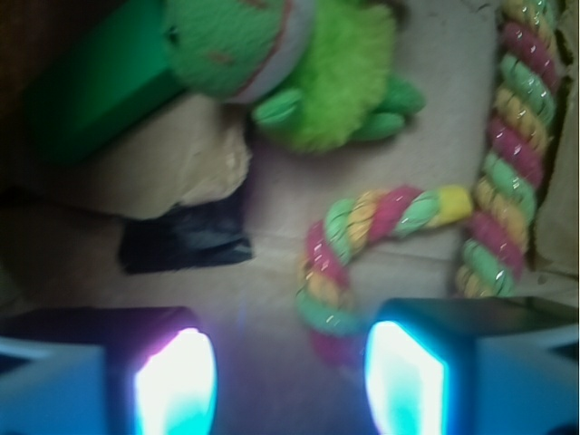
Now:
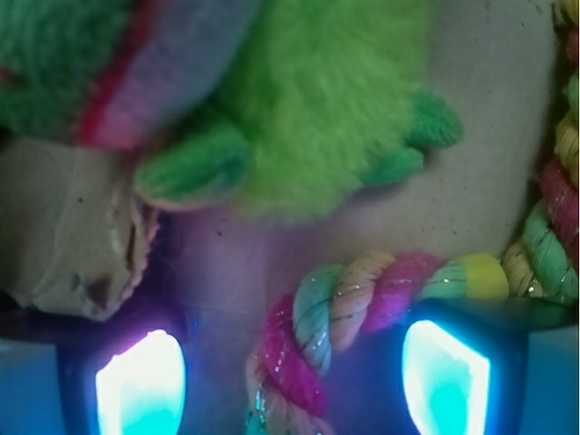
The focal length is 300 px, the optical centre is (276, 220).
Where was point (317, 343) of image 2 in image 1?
[341, 237]
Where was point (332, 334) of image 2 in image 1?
[350, 232]
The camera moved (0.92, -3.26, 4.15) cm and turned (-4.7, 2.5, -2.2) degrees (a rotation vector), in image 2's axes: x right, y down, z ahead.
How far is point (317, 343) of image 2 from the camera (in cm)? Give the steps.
Match in image 1: (341, 237)
Lens distortion: small
With the camera's turn undone = (341, 237) rotated by (4.7, -2.5, 2.2) degrees = (327, 215)
Shift in y = 215 − 343 = -128 px
Pixels from centre = 215 − 220 = -5 px
Depth = (focal length × move down − pixels from centre × move ahead) / shift = (300 × (-3.26) − (-5) × 4.15) / (-128) = (-978 − (-20.75)) / (-128) = -957.25 / (-128) = 7.5 cm
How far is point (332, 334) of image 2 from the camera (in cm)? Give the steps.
Match in image 1: (350, 232)
Lens distortion: small
With the camera's turn undone = (350, 232) rotated by (4.7, -2.5, 2.2) degrees = (336, 210)
Shift in y = 210 − 334 = -124 px
Pixels from centre = 210 − 220 = -10 px
Depth = (focal length × move down − pixels from centre × move ahead) / shift = (300 × (-3.26) − (-10) × 4.15) / (-124) = (-978 − (-41.5)) / (-124) = -936.5 / (-124) = 7.6 cm
